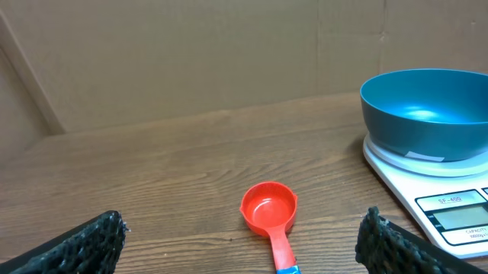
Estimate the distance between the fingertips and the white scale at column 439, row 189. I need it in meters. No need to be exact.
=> 0.28
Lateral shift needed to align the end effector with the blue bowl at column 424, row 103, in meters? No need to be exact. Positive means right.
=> 0.27
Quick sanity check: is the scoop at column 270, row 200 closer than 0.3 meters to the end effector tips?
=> Yes
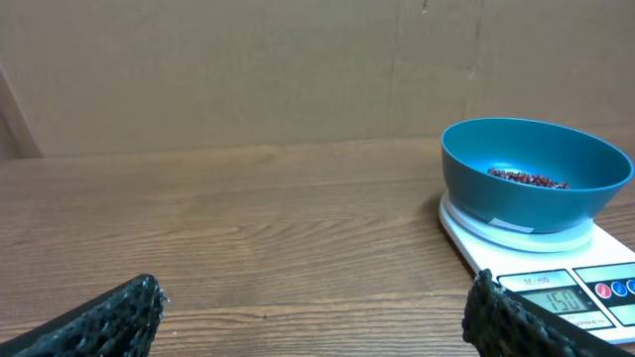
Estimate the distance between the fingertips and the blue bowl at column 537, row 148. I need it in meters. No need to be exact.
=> 0.40
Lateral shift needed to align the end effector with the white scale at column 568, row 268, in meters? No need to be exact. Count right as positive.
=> 0.23
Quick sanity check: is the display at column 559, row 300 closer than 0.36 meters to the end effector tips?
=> Yes
